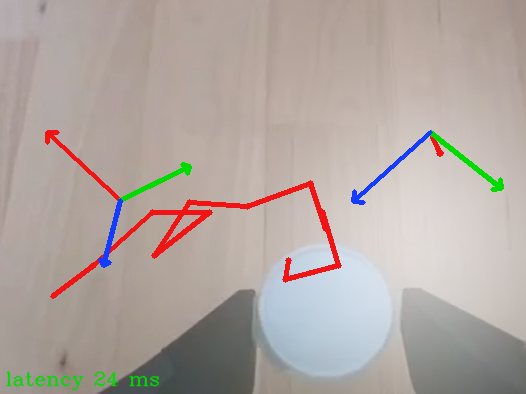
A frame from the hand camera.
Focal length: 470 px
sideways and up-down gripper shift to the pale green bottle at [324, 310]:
Left 0.4 centimetres, then up 1.0 centimetres.
